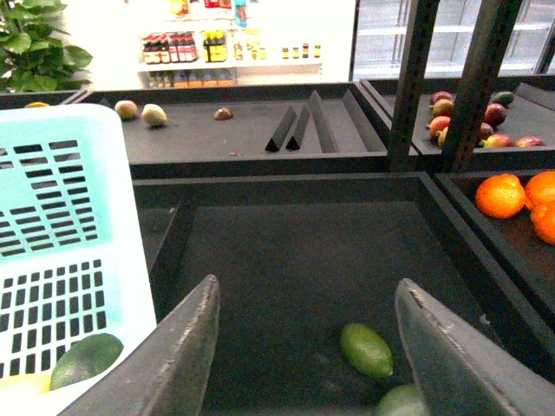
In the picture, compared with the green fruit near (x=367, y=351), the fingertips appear higher.
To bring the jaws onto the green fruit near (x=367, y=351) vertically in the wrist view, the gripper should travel 33.7 centimeters down.
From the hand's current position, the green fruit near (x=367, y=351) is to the right.
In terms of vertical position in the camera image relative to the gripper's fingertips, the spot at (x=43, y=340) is further down.
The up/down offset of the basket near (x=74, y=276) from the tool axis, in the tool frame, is 20.8 centimeters down.
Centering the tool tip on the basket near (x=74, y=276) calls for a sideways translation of 25.7 centimeters to the left.
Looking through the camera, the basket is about 41.7 centimeters away.
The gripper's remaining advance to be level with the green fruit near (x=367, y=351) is 24.1 centimeters.
